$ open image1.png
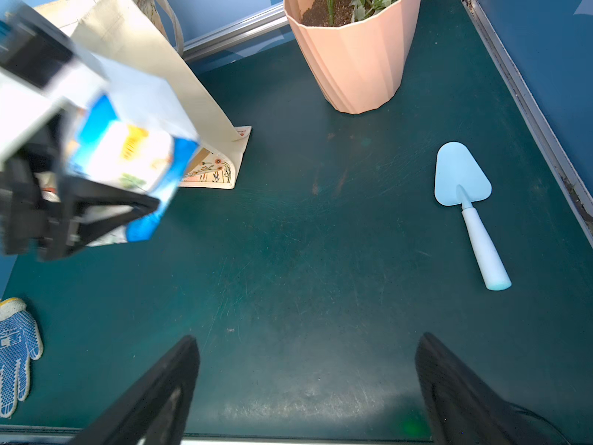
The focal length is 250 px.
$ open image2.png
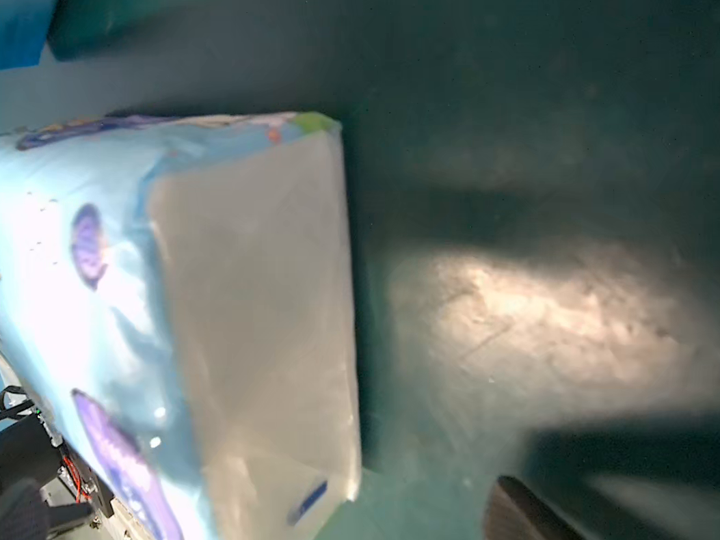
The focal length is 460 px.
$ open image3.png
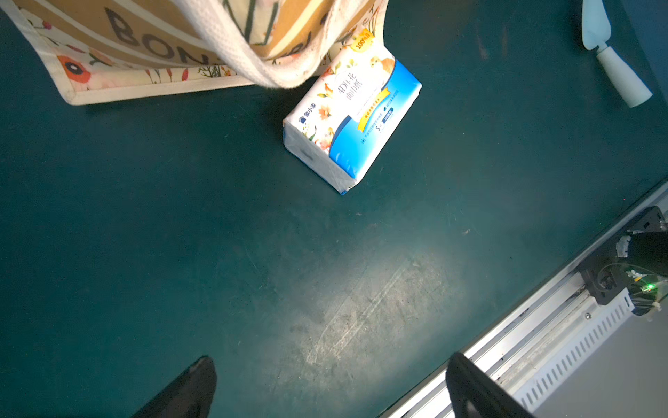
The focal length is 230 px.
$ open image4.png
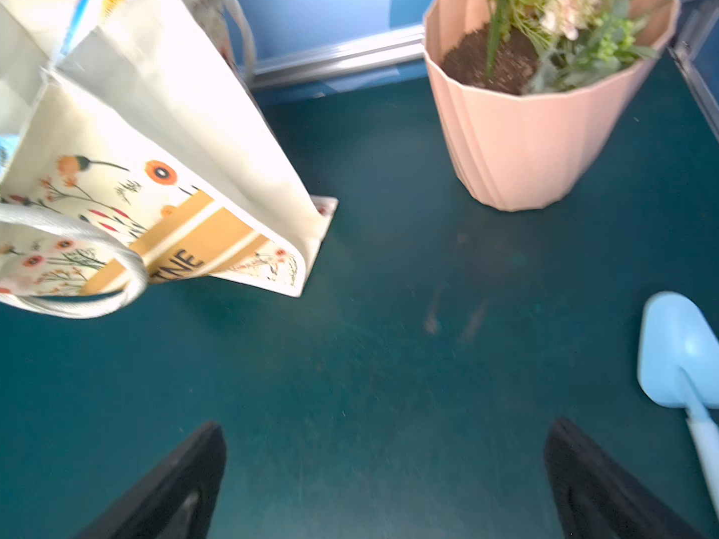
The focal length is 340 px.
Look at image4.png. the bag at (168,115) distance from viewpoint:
30.0 cm
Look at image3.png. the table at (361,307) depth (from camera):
29.1 cm
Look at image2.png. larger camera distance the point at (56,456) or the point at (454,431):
the point at (56,456)
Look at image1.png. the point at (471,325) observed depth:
31.9 cm
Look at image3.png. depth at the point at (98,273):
23.7 cm
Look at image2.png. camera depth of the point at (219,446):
8.7 cm
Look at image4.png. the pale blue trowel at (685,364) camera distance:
28.8 cm
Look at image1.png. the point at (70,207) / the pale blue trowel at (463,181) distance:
45.9 cm
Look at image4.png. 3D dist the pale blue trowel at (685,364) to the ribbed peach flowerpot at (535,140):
23.1 cm
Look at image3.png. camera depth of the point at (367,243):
29.8 cm
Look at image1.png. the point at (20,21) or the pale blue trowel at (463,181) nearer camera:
the point at (20,21)
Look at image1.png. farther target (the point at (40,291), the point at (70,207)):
the point at (40,291)
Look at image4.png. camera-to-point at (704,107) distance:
39.1 cm
